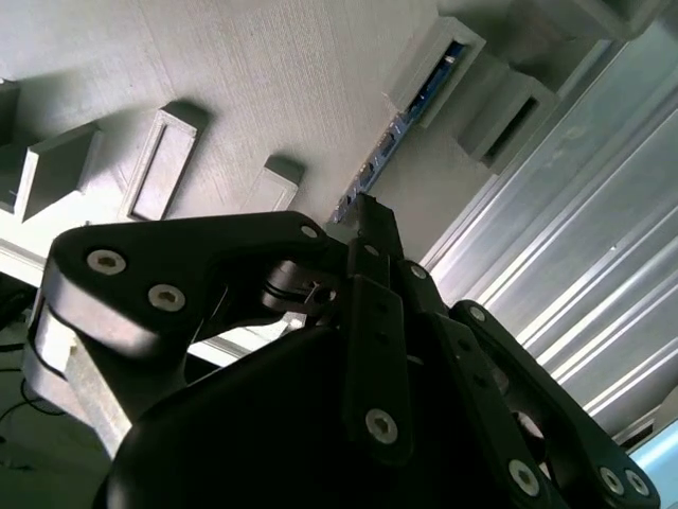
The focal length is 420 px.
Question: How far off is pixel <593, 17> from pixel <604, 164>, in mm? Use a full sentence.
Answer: Measured point to point, pixel <604, 164> and pixel <593, 17> are 86 mm apart.

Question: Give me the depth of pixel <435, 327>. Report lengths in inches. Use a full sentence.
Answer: Pixel <435, 327> lies at roughly 4.0 in from the camera.

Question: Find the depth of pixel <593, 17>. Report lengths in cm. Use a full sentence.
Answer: The distance between the lens and pixel <593, 17> is 12.7 cm.

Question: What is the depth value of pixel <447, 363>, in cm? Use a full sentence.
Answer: From the viewpoint of this photo, pixel <447, 363> is 9.0 cm away.

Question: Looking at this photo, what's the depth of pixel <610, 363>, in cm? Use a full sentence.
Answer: In camera coordinates, pixel <610, 363> has a depth of 25.1 cm.

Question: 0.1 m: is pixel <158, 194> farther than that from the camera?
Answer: yes

